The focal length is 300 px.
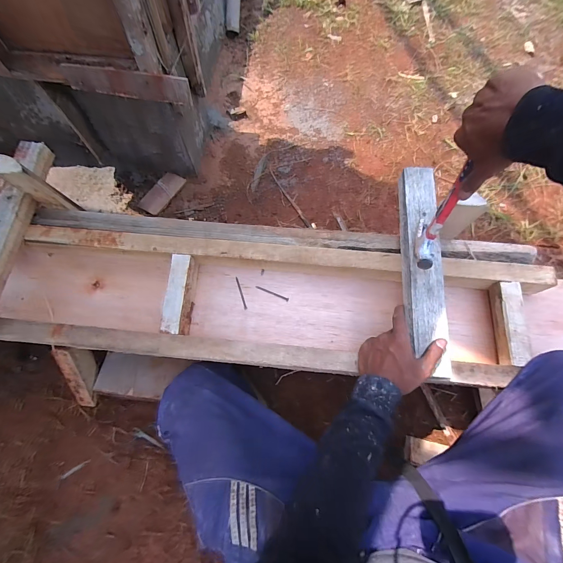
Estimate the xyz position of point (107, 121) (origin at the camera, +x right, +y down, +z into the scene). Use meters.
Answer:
(-0.526, -0.483, 0.909)

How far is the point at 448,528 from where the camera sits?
0.381 m

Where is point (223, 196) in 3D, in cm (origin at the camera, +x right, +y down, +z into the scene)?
(-20.5, -29.9, 105.6)

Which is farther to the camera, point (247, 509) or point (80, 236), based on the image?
point (80, 236)

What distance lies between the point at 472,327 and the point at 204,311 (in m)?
0.529

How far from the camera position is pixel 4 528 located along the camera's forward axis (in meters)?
0.600

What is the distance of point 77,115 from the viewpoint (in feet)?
2.870

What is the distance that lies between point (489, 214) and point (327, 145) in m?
0.606

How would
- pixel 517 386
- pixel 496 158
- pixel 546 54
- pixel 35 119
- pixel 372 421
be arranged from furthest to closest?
pixel 546 54, pixel 35 119, pixel 517 386, pixel 372 421, pixel 496 158

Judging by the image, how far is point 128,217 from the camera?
2.200 ft

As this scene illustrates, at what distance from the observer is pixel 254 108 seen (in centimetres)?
126.2

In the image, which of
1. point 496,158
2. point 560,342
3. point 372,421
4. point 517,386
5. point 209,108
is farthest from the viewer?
point 209,108

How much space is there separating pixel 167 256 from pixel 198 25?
3.589 ft

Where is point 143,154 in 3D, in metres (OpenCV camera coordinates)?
(-0.459, -0.423, 1.002)

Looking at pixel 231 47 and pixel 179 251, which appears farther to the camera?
pixel 231 47

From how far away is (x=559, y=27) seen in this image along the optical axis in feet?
4.730

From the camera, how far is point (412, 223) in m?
0.555

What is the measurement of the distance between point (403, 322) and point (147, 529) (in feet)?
2.082

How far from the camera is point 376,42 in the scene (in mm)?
1408

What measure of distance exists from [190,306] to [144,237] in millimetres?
169

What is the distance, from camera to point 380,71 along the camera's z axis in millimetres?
1327

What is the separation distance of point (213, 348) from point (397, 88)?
1.345 metres

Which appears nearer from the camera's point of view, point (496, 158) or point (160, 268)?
point (496, 158)
